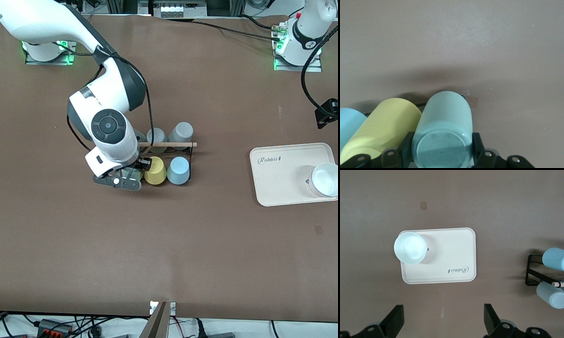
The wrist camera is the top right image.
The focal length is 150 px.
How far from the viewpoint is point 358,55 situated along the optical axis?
0.268 m

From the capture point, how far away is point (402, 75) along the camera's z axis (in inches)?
10.85

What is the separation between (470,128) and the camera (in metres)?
0.153

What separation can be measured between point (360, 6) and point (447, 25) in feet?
0.494

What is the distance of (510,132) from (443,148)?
0.218 m

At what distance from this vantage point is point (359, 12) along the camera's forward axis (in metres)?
0.253

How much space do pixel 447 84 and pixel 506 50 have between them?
0.414ft

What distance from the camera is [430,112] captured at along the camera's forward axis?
16.1 centimetres

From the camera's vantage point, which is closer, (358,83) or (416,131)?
(416,131)

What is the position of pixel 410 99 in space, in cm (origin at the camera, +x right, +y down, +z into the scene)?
(-8.1, 2.9, 28.5)

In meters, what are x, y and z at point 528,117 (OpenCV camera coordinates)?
(0.157, 0.070, 0.297)

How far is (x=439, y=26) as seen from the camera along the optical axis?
10.22 inches

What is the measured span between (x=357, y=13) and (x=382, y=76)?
11.3cm

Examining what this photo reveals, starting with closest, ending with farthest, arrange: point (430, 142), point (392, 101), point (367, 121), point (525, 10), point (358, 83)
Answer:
point (430, 142) < point (367, 121) < point (392, 101) < point (525, 10) < point (358, 83)

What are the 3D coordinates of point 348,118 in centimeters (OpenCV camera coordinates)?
(-13.5, 4.5, 19.1)

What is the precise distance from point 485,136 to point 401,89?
19.7cm

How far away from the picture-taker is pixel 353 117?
19.5 cm

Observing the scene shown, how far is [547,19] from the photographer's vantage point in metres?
0.259

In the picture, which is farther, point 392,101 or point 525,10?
point 525,10

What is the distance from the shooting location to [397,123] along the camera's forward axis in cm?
16.7

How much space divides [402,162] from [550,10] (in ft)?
1.053

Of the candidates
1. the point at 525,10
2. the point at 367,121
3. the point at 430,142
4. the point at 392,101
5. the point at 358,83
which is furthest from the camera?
the point at 358,83

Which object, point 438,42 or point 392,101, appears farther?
point 438,42
